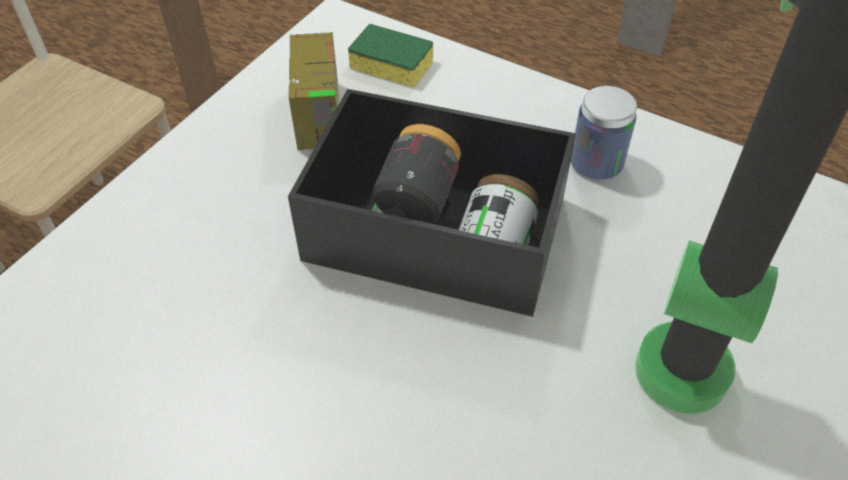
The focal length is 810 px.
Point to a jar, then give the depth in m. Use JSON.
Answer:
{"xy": [417, 174], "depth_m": 0.914}

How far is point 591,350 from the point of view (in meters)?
0.938

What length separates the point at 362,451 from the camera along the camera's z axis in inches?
33.82

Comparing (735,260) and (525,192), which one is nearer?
(735,260)

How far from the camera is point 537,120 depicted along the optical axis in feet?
3.911

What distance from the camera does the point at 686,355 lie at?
84.3cm

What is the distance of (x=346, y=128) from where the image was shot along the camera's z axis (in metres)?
1.066

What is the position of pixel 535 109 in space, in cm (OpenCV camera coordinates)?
(16.6, -19.5, 120.8)

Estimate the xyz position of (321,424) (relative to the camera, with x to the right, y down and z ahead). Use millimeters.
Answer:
(-111, 200, 879)

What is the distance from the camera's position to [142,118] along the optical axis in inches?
75.67

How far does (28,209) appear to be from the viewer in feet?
5.698

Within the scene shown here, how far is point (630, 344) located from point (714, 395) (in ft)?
0.376

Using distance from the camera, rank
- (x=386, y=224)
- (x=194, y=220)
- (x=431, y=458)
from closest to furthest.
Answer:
(x=431, y=458), (x=386, y=224), (x=194, y=220)

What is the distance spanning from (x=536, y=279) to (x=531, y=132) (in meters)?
0.203

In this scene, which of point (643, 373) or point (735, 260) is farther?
point (643, 373)

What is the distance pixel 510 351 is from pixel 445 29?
2160mm

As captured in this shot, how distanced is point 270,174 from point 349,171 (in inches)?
4.32

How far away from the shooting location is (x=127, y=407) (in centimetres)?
89.3
